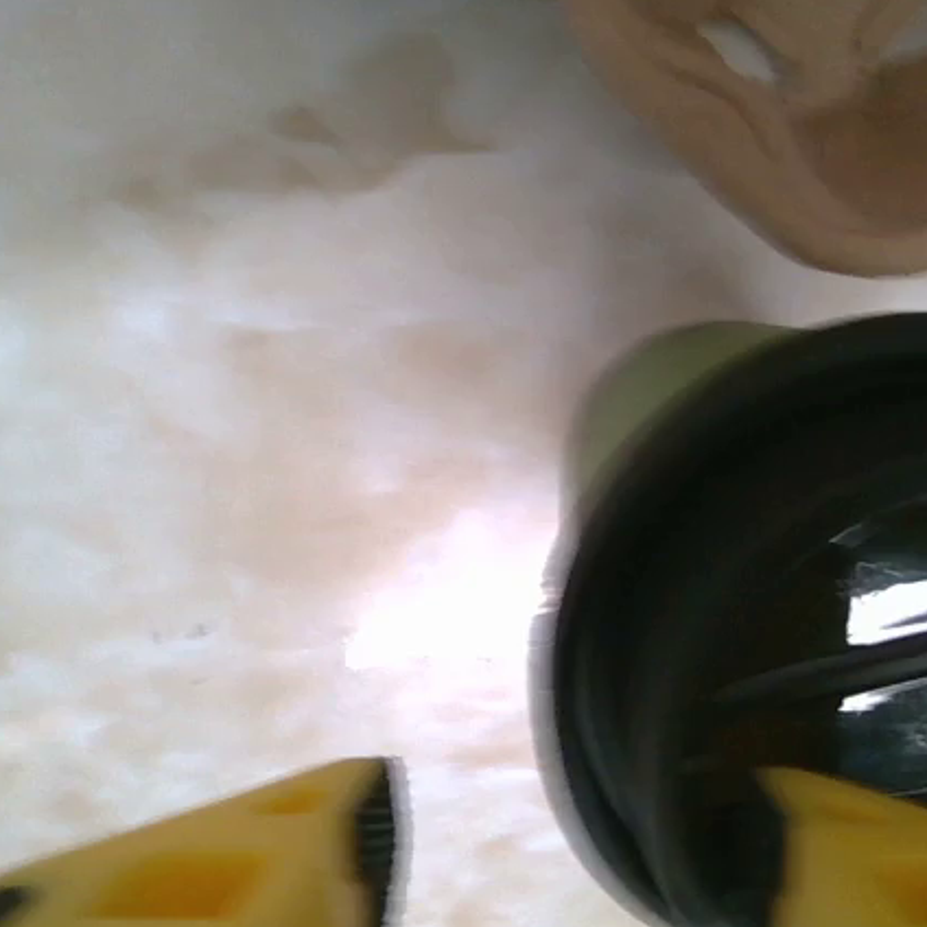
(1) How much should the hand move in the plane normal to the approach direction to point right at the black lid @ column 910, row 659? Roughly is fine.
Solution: 4 centimeters right; 2 centimeters up
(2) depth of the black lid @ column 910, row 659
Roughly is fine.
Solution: 9 centimeters
